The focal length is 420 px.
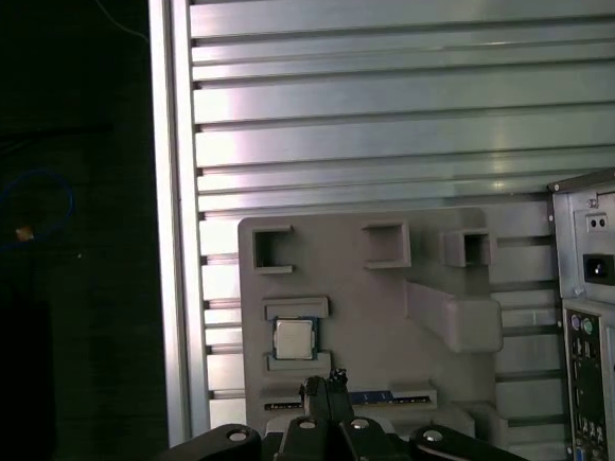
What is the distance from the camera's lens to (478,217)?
14.78 inches

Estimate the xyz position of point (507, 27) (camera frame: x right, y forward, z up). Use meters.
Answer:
(0.184, 0.386, 0.187)

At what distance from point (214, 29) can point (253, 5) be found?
0.139ft

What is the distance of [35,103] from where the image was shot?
49.29 inches

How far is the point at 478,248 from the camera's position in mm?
354

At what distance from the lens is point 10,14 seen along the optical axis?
1.264 meters

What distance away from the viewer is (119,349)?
4.014 ft

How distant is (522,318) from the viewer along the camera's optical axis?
1.239ft

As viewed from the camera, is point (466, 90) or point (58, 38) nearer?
point (466, 90)

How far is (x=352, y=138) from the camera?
0.382 metres

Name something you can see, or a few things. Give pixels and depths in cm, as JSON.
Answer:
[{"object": "grey holder", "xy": [386, 309], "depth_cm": 37.0}, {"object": "cpu", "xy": [293, 337], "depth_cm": 35.5}]

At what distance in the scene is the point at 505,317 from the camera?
37.8 centimetres

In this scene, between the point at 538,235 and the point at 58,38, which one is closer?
the point at 538,235

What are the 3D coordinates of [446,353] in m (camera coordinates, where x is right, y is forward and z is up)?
(0.122, 0.370, -0.108)

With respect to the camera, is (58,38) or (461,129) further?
(58,38)

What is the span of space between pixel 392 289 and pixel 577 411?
0.610ft

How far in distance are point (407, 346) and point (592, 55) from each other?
1.032 ft

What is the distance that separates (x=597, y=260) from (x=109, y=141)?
1.259 m
